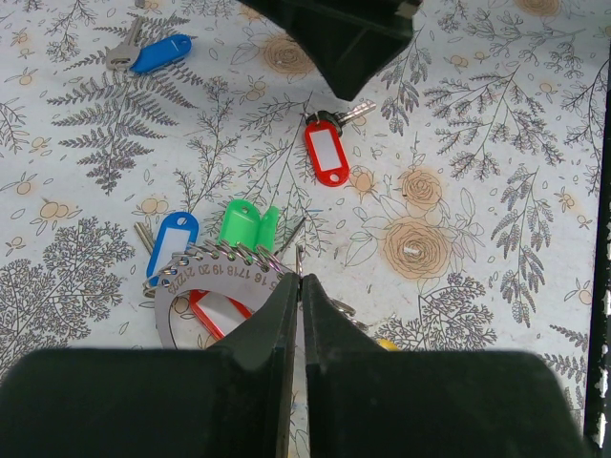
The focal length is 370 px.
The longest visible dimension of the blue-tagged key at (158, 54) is 4.6 cm.
